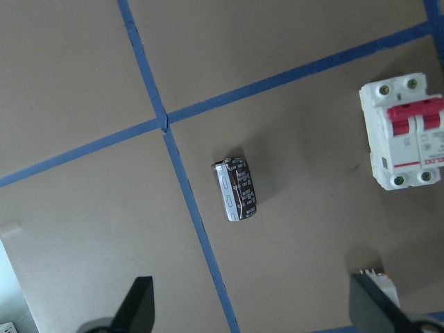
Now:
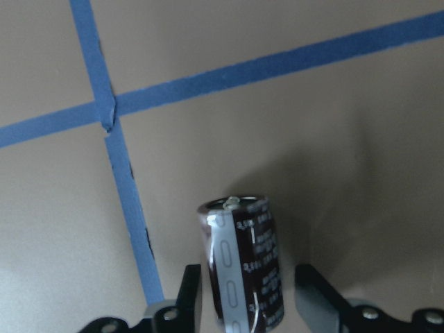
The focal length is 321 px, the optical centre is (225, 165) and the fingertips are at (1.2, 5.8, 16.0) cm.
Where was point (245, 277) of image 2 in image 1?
[234, 192]
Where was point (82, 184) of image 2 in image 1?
[153, 160]
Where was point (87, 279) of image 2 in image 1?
[159, 208]
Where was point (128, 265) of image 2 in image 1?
[179, 198]
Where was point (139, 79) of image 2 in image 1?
[177, 105]
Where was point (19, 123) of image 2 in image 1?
[119, 131]
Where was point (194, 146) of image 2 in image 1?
[208, 135]
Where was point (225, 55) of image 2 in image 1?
[218, 89]
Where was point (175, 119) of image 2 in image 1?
[197, 123]
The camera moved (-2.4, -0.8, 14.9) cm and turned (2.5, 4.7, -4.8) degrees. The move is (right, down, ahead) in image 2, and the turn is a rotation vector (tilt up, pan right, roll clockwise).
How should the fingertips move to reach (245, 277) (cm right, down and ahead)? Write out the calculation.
Same point in image 1: (234, 192)
Lens distortion: small
Without the rotation = (234, 192) rotated by (-2.5, -4.7, 4.8) degrees = (205, 206)
Disparity in y = 206 − 277 = -71 px
Pixels from centre = 206 − 165 = 41 px
Depth = (focal length × move down − pixels from centre × move ahead) ÷ disparity = (321 × (-0.8) − 41 × 14.9) ÷ (-71) = (-256.8 − 610.9) ÷ (-71) = -867.7 ÷ (-71) = 12.2 cm
Right of the camera = (x − centre x) × depth ÷ focal length = (245 − 225) × 12.2 ÷ 321 = 0.8 cm
Down from the camera = (y − centre y) × depth ÷ focal length = (277 − 165) × 12.2 ÷ 321 = 4.3 cm
From the fingertips = (right, down, depth) − fingertips = (0.8, 4.3, 12.2) − (1.2, 5.8, 16.0) = (-0.4, -1.5, -3.8) cm
Between the fingers? no
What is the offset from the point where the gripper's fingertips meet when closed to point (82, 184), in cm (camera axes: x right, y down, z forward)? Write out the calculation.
Same point in image 1: (153, 160)
Lens distortion: small
Without the rotation = (153, 160) rotated by (-2.5, -4.7, 4.8) degrees = (125, 167)
Disparity in x = 125 − 82 = 43 px
Pixels from centre = 125 − 225 = -100 px
Depth = (focal length × move right − pixels from centre × move ahead) ÷ disparity = (321 × (-2.4) − (-100) × 14.9) ÷ 43 = (-770.4 − (-1490)) ÷ 43 = 719.6 ÷ 43 = 16.7 cm
Right of the camera = (x − centre x) × depth ÷ focal length = (82 − 225) × 16.7 ÷ 321 = -7.4 cm
Down from the camera = (y − centre y) × depth ÷ focal length = (184 − 165) × 16.7 ÷ 321 = 1.0 cm
From the fingertips = (right, down, depth) − fingertips = (-7.4, 1.0, 16.7) − (1.2, 5.8, 16.0) = (-8.6, -4.8, 0.7) cm
Between the fingers? no
